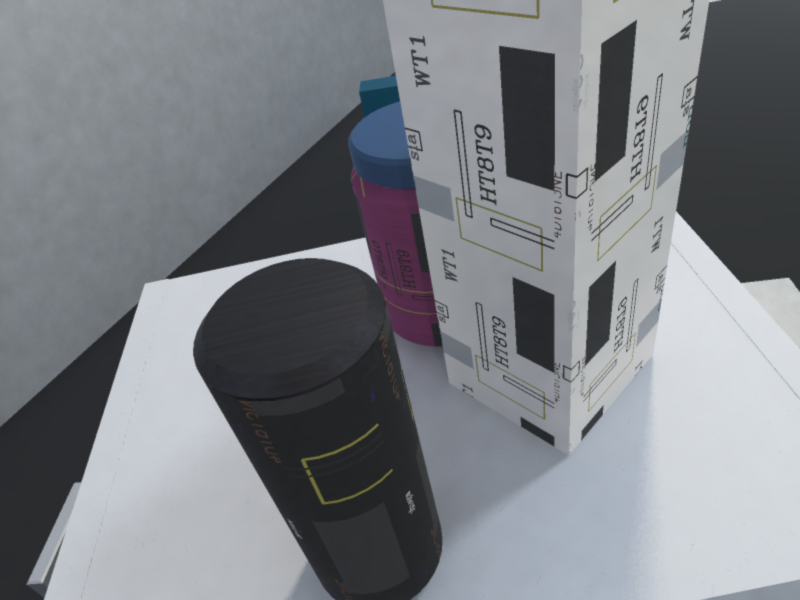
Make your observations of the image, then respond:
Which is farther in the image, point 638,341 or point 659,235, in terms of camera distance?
point 638,341

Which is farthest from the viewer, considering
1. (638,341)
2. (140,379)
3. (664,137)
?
(140,379)

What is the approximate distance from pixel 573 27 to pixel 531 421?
173 mm

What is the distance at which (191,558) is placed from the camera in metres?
0.258

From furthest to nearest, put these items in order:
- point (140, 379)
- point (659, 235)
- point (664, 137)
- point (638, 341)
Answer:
point (140, 379) → point (638, 341) → point (659, 235) → point (664, 137)

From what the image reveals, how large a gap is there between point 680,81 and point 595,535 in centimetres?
17.0

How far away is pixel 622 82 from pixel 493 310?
0.327 ft

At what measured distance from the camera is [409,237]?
0.273m

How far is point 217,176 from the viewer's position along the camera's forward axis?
3.123 m

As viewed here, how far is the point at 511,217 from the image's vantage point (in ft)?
0.662

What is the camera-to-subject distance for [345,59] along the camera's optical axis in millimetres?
3909

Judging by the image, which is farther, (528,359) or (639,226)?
(528,359)

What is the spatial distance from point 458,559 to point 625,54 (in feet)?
0.621

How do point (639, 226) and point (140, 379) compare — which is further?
point (140, 379)

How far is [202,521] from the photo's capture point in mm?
270

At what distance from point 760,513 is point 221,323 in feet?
0.702

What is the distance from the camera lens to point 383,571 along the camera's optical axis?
205 mm

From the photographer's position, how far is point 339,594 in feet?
0.724

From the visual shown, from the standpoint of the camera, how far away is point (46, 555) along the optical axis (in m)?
1.302

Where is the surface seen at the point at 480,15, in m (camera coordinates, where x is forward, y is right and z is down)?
(0.164, 0.022, -0.078)

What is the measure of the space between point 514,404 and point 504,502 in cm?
4.3

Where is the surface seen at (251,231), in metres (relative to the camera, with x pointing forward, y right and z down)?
(3.139, -0.776, -0.358)

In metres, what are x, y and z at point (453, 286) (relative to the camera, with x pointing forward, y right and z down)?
(0.251, 0.022, -0.006)
